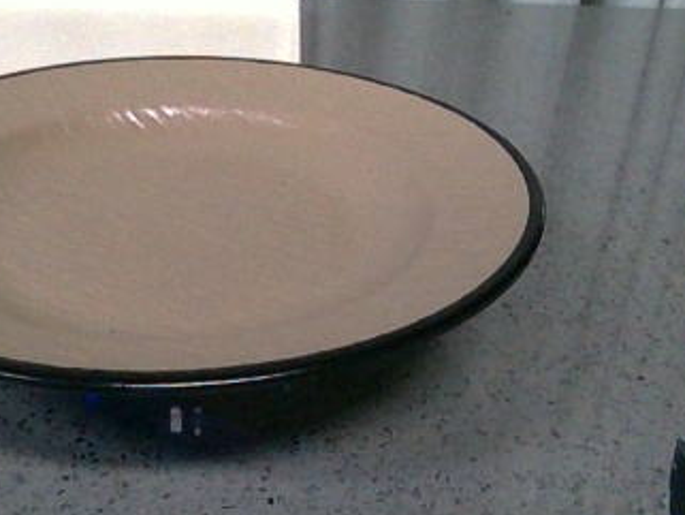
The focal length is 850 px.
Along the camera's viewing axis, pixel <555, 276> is 12.7 inches out.
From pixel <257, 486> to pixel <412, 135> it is 5.9 inches.
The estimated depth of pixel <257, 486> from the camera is 8.5 inches.
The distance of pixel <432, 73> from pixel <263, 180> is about 9.5 inches.
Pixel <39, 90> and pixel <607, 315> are 8.9 inches apart.
